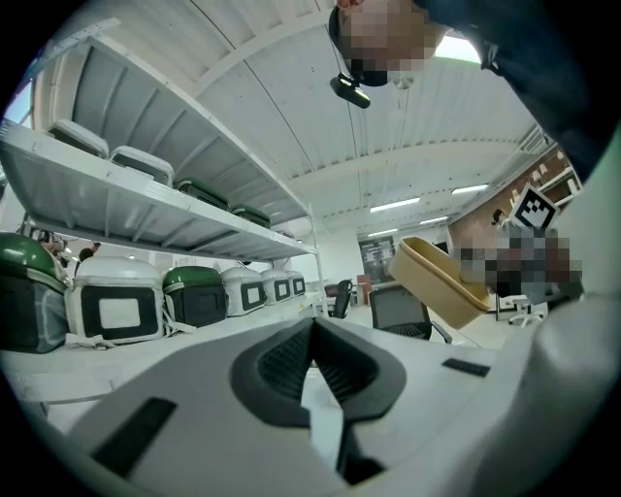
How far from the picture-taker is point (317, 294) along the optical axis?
1284mm

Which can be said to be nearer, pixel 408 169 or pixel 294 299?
pixel 294 299

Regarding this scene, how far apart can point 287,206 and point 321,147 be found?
1.198 metres

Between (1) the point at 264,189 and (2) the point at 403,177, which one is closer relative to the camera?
(1) the point at 264,189

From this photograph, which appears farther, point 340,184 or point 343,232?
point 343,232

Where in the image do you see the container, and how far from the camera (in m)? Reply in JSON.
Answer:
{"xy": [437, 282], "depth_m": 0.140}

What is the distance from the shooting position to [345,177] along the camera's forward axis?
2507mm

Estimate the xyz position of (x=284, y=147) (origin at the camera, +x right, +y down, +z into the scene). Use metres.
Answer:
(-0.352, -1.349, 1.733)

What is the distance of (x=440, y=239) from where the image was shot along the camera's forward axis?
177.59 inches

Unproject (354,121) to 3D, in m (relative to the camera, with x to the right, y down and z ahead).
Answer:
(0.530, -1.530, 1.426)

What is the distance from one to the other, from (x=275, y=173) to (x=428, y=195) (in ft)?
13.288

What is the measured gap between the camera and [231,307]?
631 millimetres

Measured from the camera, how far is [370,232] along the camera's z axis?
4.968 m

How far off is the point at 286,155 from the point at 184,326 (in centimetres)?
219.4

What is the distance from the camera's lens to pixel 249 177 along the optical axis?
0.855 meters

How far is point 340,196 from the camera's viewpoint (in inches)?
125.71

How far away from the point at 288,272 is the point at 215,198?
32.16 inches

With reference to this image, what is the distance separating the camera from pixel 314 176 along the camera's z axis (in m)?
2.268
